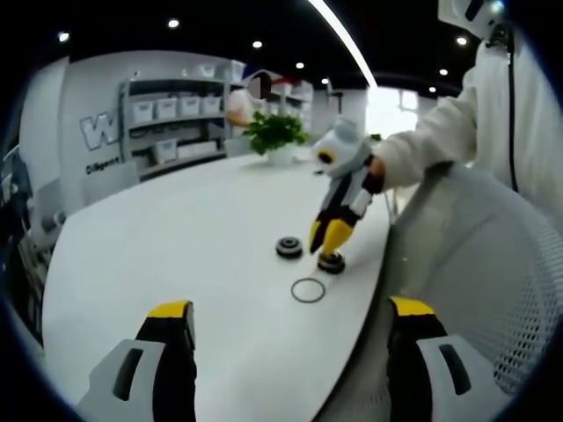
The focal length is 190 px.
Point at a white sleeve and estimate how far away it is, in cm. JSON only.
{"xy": [407, 157], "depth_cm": 25.4}
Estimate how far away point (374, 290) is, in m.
0.224
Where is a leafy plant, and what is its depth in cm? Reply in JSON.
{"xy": [270, 132], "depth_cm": 87.5}
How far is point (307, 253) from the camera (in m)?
0.305
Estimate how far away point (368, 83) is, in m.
3.879
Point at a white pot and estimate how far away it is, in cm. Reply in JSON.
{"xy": [280, 157], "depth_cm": 96.7}
